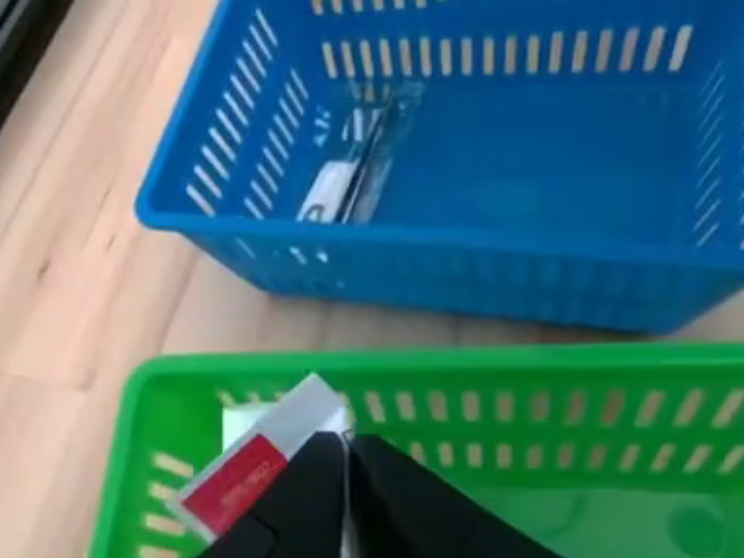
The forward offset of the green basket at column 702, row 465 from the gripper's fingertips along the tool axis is 2.9 centimeters.
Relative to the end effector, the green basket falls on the right.
